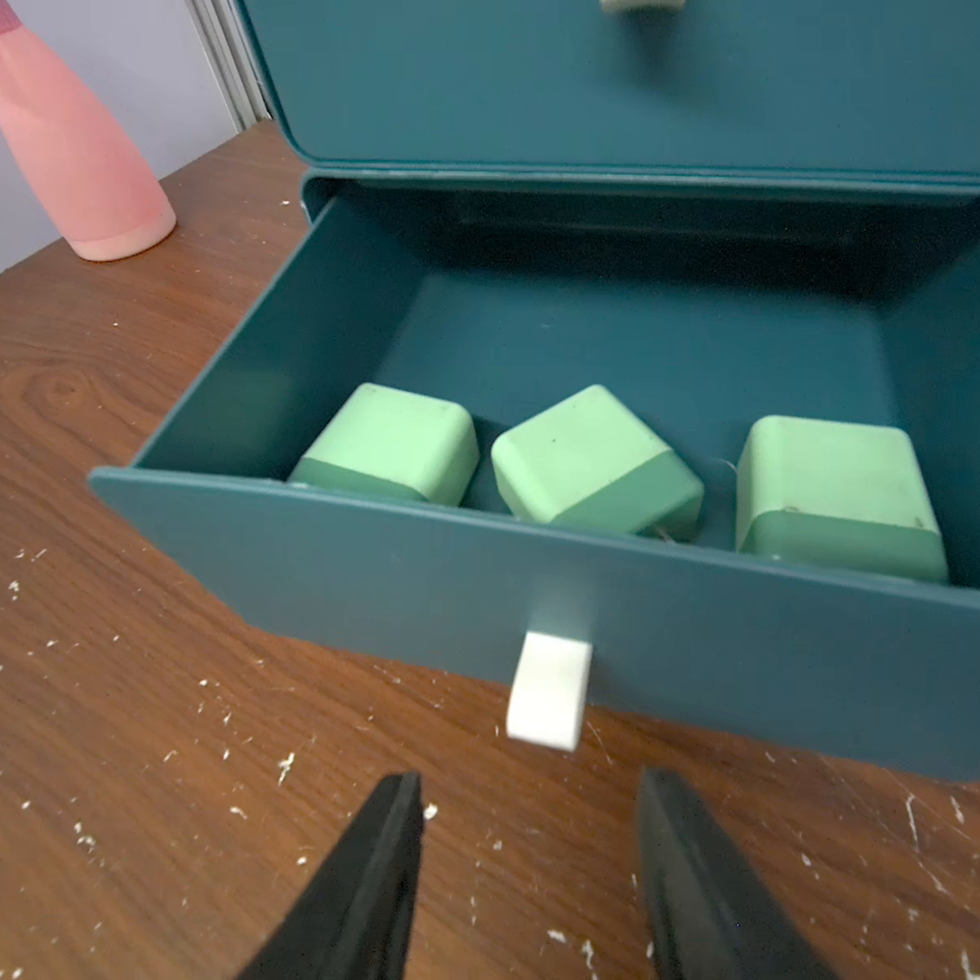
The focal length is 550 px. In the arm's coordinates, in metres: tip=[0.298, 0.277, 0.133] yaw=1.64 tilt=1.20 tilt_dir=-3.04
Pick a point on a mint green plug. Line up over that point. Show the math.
Mint green plug: pixel (396, 443)
Where the gripper would land: (547, 913)
Error right in the image: about -0.033 m
Error up in the image: about 0.085 m
Image right, in the arm's axes = (cos(yaw), sin(yaw)) = (cos(1.64), sin(1.64)) = (-0.069, 0.998)
Image up, in the arm's axes = (-sin(yaw), cos(yaw)) = (-0.998, -0.069)
Move = error right * image right + error up * image up = -0.033 * (-0.069, 0.998) + 0.085 * (-0.998, -0.069) = (-0.083, -0.039) m
Target = tip + move = (0.298, 0.277) + (-0.083, -0.039) = (0.215, 0.238) m
Distance to move = sqrt((-0.083)^2 + (-0.039)^2) = 0.092 m
Lined up to begin with (within 0.02 m)? 0.092 >= 0.02, so no
